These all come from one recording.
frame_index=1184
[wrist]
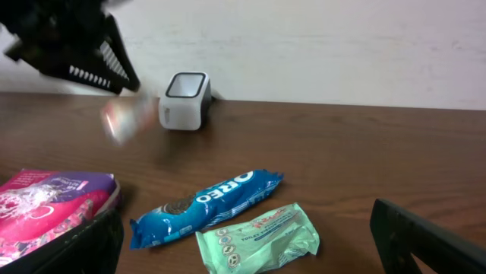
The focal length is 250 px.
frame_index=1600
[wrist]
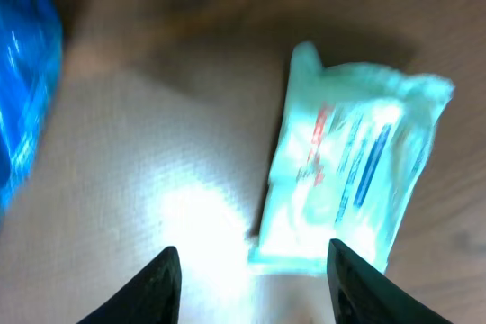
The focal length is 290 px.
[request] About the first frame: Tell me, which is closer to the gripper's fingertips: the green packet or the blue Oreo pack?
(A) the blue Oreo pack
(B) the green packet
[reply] (B)
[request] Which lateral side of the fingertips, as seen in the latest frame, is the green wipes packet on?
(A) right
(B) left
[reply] (A)
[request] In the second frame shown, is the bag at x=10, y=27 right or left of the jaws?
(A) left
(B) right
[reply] (A)
